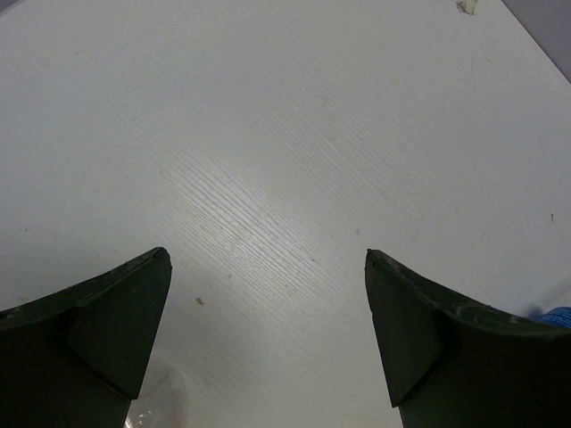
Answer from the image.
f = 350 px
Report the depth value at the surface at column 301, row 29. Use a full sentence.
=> In camera coordinates, the surface at column 301, row 29 has a depth of 33.1 cm.
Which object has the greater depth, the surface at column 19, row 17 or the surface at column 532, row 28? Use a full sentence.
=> Of the pair the surface at column 19, row 17 and the surface at column 532, row 28, the one farther out is the surface at column 532, row 28.
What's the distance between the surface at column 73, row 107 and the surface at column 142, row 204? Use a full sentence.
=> Going straight from the surface at column 73, row 107 to the surface at column 142, row 204 covers 8.9 cm.
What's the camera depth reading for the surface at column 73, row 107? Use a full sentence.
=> The depth of the surface at column 73, row 107 is 26.3 cm.
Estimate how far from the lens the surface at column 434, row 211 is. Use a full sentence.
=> The camera's distance to the surface at column 434, row 211 comes out to 35.4 cm.
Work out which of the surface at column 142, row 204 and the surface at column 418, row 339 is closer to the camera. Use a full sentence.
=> In this photo, of the surface at column 142, row 204 and the surface at column 418, row 339, the one closer to the camera is the surface at column 418, row 339.
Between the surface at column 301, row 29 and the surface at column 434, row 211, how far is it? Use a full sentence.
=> distance from the surface at column 434, row 211 to the surface at column 301, row 29 is roughly 22.1 cm
